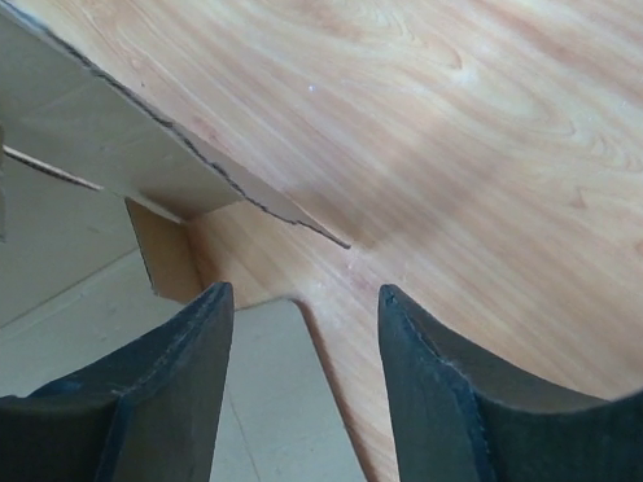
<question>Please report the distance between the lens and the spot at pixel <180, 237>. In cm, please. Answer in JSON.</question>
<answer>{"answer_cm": 29.2}</answer>
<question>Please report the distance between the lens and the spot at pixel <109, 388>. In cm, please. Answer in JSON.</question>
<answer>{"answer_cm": 7.5}</answer>
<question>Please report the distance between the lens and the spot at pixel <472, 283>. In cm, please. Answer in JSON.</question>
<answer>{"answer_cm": 23.6}</answer>
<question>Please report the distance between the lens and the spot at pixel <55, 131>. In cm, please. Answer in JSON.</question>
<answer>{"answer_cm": 18.5}</answer>
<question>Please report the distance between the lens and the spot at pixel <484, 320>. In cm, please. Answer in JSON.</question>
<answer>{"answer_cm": 23.2}</answer>
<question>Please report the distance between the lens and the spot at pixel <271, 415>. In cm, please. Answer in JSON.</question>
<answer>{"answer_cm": 26.4}</answer>
